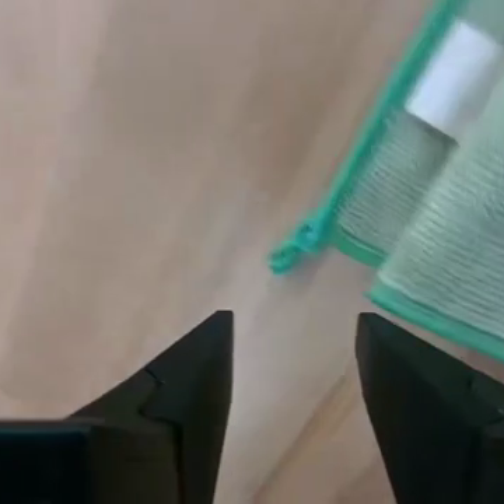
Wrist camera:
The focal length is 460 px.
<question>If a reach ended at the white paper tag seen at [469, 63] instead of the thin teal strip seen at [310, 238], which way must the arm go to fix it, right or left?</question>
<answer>left</answer>
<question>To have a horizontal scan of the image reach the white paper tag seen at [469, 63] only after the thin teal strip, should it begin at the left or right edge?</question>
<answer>left</answer>
